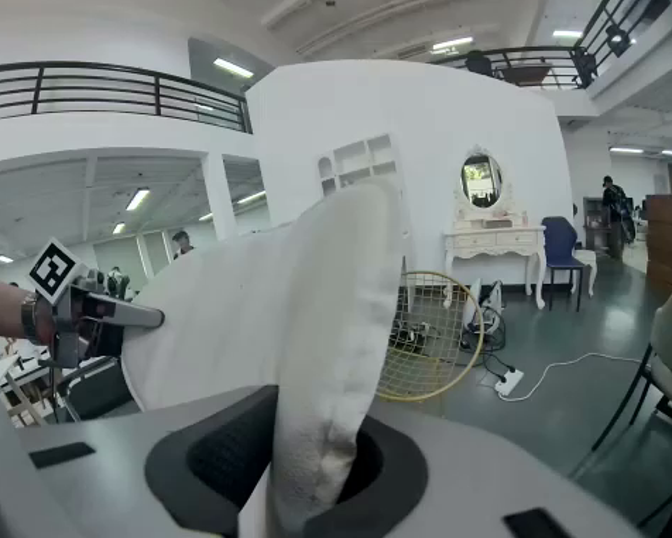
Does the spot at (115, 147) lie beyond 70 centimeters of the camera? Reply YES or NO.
YES

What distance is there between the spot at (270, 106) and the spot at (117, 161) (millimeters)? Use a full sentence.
The spot at (270, 106) and the spot at (117, 161) are 2453 millimeters apart.

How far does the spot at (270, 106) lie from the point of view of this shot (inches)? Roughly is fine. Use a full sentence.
The estimated depth of the spot at (270, 106) from the camera is 113 inches.

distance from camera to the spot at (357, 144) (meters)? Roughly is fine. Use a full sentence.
The estimated depth of the spot at (357, 144) from the camera is 2.38 meters.

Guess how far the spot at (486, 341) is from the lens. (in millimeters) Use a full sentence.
The spot at (486, 341) sits 1457 millimeters from the camera.

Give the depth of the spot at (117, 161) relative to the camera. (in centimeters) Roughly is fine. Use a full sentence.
Relative to the camera, the spot at (117, 161) sits at a depth of 193 centimeters.

